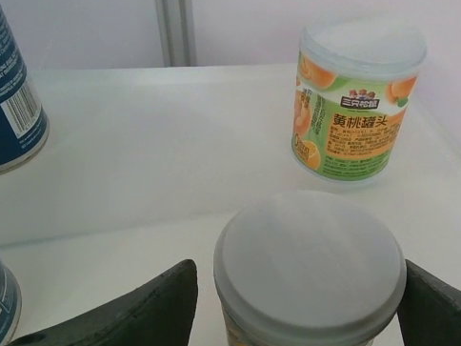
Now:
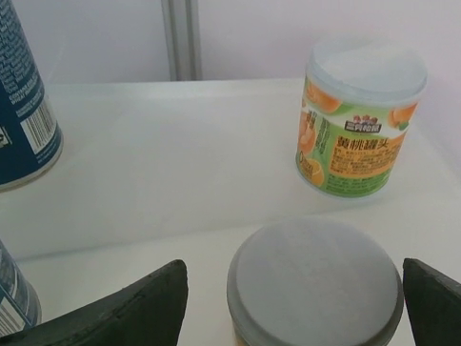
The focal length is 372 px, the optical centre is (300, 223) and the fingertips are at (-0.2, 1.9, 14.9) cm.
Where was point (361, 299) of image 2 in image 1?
[360, 274]
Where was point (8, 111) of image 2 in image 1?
out of view
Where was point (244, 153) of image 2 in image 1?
[237, 138]
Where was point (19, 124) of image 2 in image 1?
out of view
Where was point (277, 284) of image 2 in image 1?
[268, 259]
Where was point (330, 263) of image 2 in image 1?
[327, 238]
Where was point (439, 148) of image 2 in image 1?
[440, 129]
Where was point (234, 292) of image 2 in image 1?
[221, 269]
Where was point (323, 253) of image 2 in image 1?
[318, 226]
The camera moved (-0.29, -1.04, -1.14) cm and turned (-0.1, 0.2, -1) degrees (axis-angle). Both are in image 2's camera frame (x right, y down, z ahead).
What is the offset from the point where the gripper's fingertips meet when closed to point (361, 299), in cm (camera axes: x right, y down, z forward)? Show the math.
Match in image 1: (360, 274)
Lens distortion: small
Without the rotation = (360, 274) rotated by (0.1, -0.2, 1) degrees = (358, 274)
Disparity in y = 274 - 299 = -25 px
Pixels from centre = 274 - 223 = 51 px
Depth = (focal length × move down - pixels from centre × move ahead) / disparity = (372 × (-1.04) - 51 × (-1.14)) / (-25) = (-386.88 - (-58.14)) / (-25) = -328.74 / (-25) = 13.1 cm
Right of the camera = (x - centre x) × depth / focal length = (361 - 300) × 13.1 / 372 = 2.1 cm
Down from the camera = (y - centre y) × depth / focal length = (299 - 223) × 13.1 / 372 = 2.7 cm
From the fingertips = (right, down, depth) - fingertips = (2.1, 2.7, 13.1) - (-0.2, 1.9, 14.9) = (2.3, 0.8, -1.8) cm
Would the fingertips close on that exact spot? maybe
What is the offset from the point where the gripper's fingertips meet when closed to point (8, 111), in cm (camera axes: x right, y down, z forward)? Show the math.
Match in image 1: out of view, so can't triangulate
Depth by eye ≈ 20.4 cm
Right of the camera ≈ -16.2 cm
Down from the camera ≈ -6.2 cm
From the fingertips = (right, down, depth) - fingertips = (-16.2, -6.2, 20.4) - (-0.2, 1.9, 14.9) = (-16.0, -8.1, 5.5) cm
Would the fingertips close on that exact spot? no
